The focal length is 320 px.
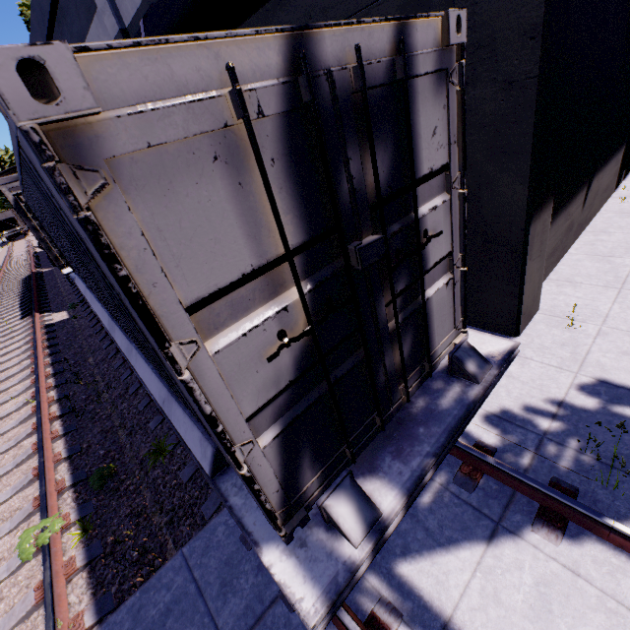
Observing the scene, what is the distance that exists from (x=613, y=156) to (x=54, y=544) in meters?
13.3

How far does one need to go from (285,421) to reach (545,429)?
3.61 metres

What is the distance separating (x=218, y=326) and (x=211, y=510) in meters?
3.67

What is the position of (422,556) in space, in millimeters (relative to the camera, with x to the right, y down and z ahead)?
(1056, 2367, 3086)

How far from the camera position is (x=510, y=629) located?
8.36 feet

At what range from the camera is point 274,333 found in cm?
168

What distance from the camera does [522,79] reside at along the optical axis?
3.52 m

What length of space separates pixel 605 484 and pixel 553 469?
43cm

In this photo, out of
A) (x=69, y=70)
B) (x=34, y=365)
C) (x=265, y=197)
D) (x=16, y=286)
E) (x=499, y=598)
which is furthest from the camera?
(x=16, y=286)

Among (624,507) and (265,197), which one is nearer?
(265,197)

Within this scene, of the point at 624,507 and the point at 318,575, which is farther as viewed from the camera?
the point at 624,507

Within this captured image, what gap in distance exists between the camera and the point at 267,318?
5.35ft

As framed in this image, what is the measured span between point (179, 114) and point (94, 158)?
0.34 meters

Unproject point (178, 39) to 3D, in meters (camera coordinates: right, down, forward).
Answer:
(-0.46, -0.93, 1.07)

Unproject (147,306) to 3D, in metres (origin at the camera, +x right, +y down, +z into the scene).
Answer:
(-0.63, -0.03, 1.18)

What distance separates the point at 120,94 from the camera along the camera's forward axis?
1.02 m

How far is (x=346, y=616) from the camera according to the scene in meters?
2.70

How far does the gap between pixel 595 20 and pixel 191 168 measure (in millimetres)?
6930

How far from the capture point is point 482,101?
3891 mm

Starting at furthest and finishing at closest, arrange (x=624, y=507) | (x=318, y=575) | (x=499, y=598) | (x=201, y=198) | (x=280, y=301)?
(x=624, y=507) → (x=499, y=598) → (x=318, y=575) → (x=280, y=301) → (x=201, y=198)

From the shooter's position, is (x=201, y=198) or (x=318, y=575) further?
(x=318, y=575)

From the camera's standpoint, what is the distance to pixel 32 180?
7.74 feet

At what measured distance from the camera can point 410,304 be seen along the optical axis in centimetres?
259
